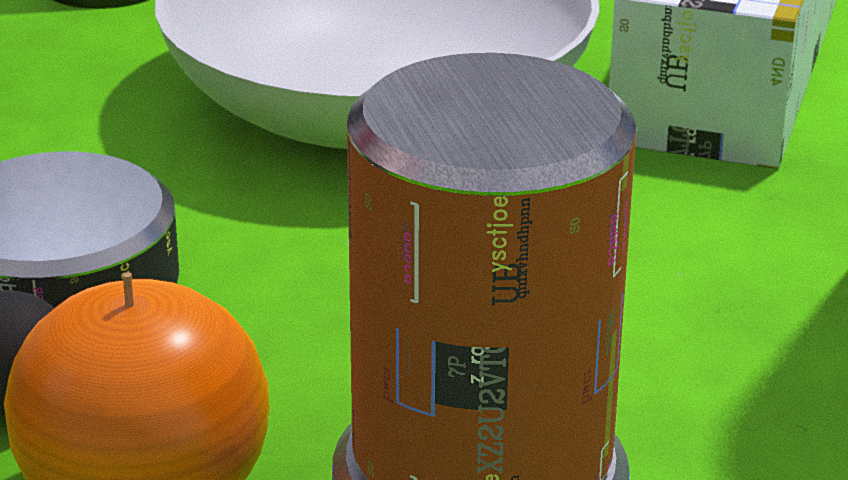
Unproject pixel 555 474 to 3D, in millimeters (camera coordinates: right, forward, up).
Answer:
(35, 507, -62)

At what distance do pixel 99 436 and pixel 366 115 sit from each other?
12.0cm

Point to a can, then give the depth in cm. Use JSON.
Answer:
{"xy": [487, 269], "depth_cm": 46.9}

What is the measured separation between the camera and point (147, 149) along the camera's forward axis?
77.5 centimetres

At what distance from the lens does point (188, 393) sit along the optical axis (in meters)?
0.53

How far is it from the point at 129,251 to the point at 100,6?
0.28 metres

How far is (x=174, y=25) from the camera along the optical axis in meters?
0.79

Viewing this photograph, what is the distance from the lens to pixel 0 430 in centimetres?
61.0

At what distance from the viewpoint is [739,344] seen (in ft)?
2.15

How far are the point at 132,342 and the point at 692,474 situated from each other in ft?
0.59

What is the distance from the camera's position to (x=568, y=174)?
46.3 centimetres

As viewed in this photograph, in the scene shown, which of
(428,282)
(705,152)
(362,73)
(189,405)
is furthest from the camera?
(362,73)

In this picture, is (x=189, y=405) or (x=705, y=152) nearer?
(x=189, y=405)

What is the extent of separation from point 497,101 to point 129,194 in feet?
0.72

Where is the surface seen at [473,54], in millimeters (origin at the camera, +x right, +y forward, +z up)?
(13, 515, 50)

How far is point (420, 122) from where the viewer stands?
48.0 cm

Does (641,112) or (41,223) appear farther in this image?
(641,112)

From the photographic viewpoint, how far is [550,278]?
47.4 cm
